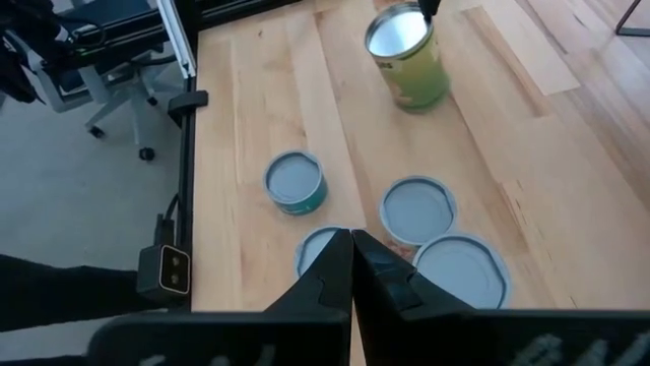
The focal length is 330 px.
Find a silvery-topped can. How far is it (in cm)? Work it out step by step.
Pixel: (400, 37)
Opposite edges: (381, 72), (436, 43)
Span in the image = √((436 - 381)² + (72 - 43)²) = 62 px
True span ≈ 6.0 cm
Depth = focal length · true span / span in the image = 330 · 6.0 / 62 = 31.9 cm
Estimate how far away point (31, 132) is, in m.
1.865
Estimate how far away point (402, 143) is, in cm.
37.9
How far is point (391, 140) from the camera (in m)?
0.384
